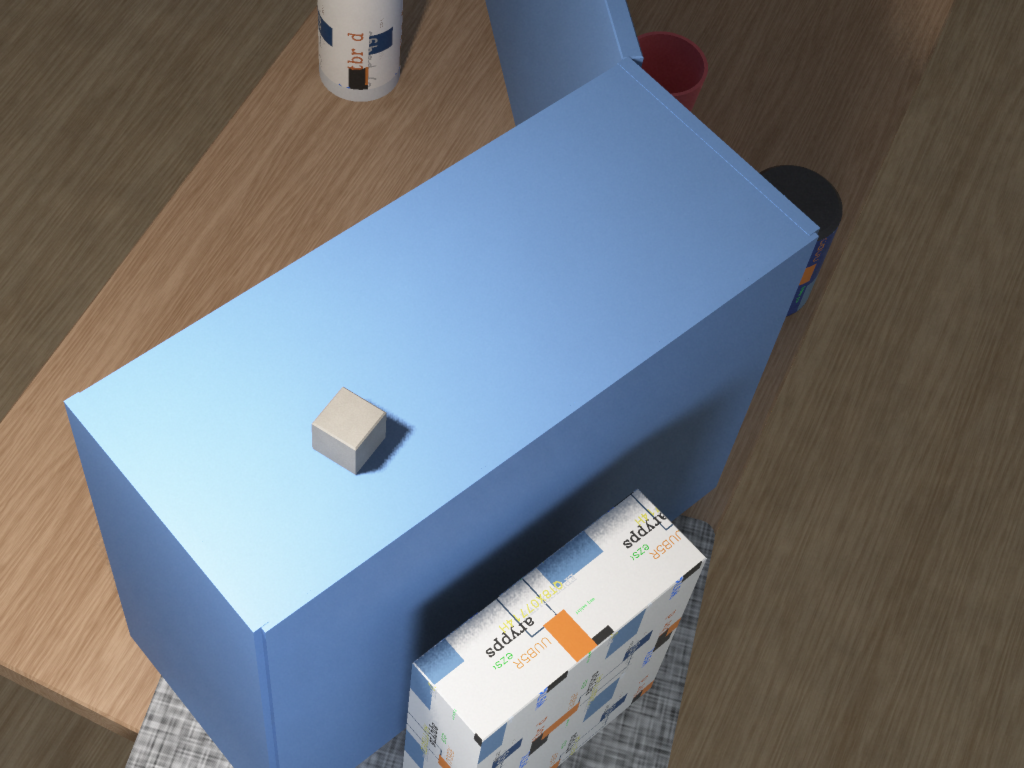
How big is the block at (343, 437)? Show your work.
Physical size ≈ 3.6 cm
Edge pixels: (330, 459), (366, 400)
Apparent size = √((366 − 330)² + (459 − 400)²) = 69 px
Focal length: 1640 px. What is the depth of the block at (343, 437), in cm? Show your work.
Distance = focal length × physical size ÷ apparent size = 1640 × 3.6 ÷ 69 = 85.6 cm
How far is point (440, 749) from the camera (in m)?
0.962
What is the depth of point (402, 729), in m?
1.100
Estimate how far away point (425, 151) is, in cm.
136.6
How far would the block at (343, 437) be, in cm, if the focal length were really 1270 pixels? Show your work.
Distance = focal length × physical size ÷ apparent size = 1270 × 3.6 ÷ 69 = 66.3 cm
